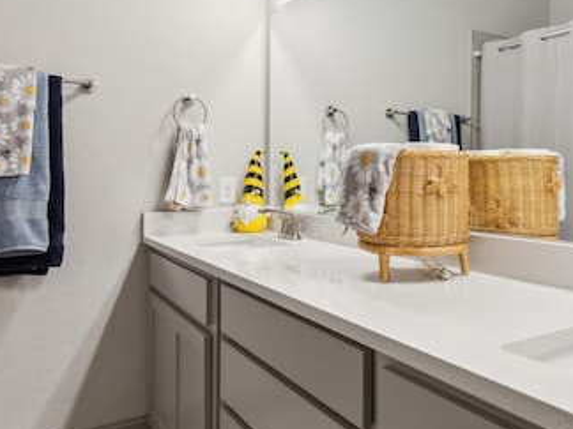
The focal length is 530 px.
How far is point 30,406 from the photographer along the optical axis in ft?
6.61

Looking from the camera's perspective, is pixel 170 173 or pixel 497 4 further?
pixel 170 173

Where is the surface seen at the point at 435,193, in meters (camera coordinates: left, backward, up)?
(-0.33, -1.13, 0.05)

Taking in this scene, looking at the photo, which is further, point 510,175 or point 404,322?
point 510,175

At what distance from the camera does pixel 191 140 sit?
2.10m

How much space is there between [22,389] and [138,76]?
118cm

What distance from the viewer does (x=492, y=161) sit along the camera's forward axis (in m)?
1.20

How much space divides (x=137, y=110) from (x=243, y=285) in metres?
1.13

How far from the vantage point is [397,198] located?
3.72 ft

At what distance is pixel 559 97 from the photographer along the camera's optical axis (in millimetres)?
1080

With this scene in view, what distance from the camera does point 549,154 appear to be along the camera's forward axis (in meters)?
1.09

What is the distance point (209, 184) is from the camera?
2147mm

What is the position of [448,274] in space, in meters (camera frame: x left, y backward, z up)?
(-0.38, -1.20, -0.14)

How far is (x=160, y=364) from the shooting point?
6.53 feet

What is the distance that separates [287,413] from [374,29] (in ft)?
4.09

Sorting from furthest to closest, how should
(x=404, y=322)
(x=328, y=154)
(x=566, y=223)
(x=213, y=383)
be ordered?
(x=328, y=154) > (x=213, y=383) > (x=566, y=223) > (x=404, y=322)

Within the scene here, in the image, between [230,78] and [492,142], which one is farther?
[230,78]

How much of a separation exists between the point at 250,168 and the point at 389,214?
120 centimetres

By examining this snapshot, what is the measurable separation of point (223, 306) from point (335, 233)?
62cm

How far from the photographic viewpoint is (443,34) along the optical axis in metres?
1.39

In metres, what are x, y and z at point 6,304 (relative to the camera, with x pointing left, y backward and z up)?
(0.93, -1.96, -0.30)

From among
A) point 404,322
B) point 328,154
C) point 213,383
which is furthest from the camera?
point 328,154

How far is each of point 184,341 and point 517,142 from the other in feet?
3.66
